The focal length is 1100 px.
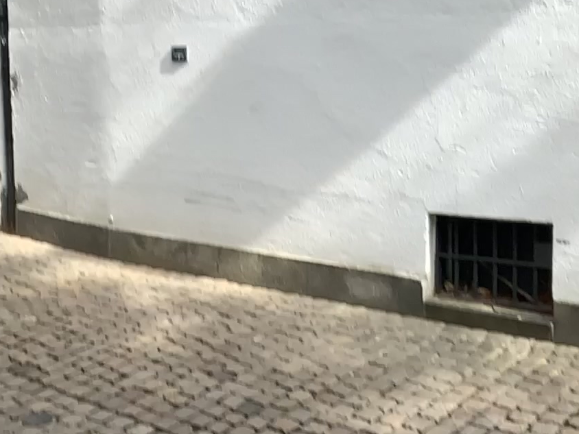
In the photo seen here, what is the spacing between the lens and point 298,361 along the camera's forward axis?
4.99 meters

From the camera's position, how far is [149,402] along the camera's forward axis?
4.57m

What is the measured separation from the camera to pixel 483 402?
4448 mm

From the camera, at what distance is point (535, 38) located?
186 inches

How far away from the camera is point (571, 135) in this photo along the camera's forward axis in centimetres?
470
